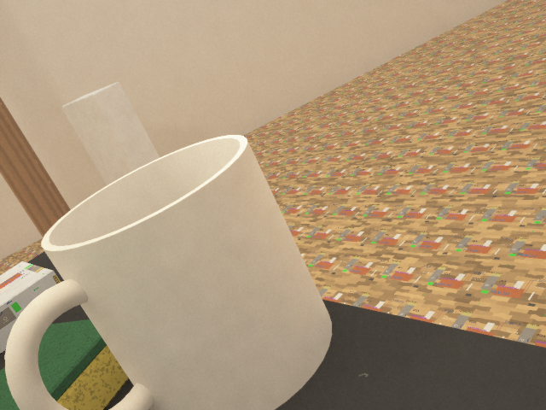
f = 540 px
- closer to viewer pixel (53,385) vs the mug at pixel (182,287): The mug at pixel (182,287)
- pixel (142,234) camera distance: 174 mm
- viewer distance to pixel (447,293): 1324 mm
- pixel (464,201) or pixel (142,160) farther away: Pixel (142,160)
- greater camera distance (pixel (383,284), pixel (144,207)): Pixel (383,284)
